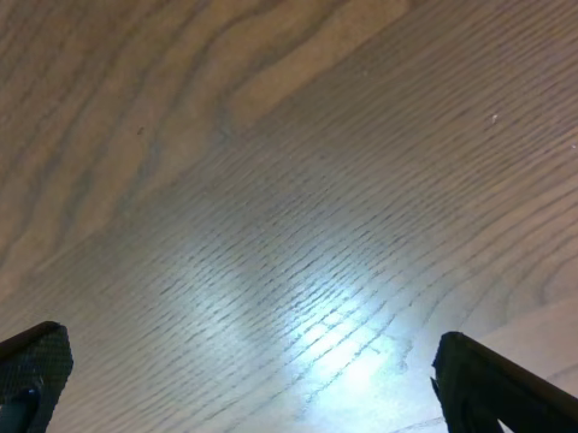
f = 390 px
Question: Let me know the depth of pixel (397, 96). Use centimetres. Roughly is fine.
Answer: 19 centimetres

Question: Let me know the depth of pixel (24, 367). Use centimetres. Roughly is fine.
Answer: 7 centimetres

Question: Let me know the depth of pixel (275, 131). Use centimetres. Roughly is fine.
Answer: 20 centimetres

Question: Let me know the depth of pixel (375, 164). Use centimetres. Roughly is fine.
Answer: 20 centimetres

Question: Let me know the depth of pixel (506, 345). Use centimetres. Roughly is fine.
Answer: 24 centimetres

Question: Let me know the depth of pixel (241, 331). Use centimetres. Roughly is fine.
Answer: 23 centimetres

